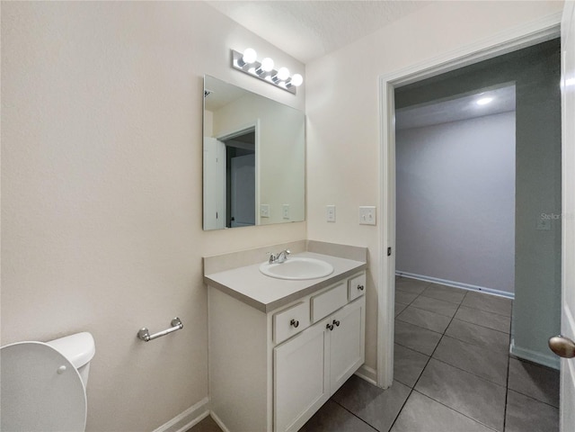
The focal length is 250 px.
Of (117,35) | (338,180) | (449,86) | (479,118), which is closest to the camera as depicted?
(117,35)

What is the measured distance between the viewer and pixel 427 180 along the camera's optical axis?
3.50m

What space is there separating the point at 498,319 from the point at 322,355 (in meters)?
2.21

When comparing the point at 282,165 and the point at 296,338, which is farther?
the point at 282,165

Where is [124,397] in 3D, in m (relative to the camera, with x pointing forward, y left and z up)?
(1.14, 0.74, -0.82)

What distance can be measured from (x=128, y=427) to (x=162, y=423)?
0.54 ft

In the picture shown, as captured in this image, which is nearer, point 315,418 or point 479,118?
point 315,418

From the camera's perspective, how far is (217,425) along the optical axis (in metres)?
1.36

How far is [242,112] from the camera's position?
1549mm

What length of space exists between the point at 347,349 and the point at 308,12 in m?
1.96

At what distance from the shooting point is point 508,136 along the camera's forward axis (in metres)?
2.89

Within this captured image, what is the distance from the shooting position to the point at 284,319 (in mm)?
1112

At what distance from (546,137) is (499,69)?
0.63 metres

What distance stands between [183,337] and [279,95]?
1627 mm

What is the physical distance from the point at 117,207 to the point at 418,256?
374cm

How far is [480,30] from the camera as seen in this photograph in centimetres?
125

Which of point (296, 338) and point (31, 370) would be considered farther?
point (296, 338)

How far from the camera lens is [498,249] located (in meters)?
3.03

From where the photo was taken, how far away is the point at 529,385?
160 centimetres

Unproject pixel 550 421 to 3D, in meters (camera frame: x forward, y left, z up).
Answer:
(1.34, -1.39, -1.09)

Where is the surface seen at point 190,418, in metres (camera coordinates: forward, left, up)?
(1.36, 0.52, -1.09)

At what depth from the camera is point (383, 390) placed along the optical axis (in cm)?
159

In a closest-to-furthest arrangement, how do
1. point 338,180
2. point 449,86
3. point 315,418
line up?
point 315,418
point 338,180
point 449,86
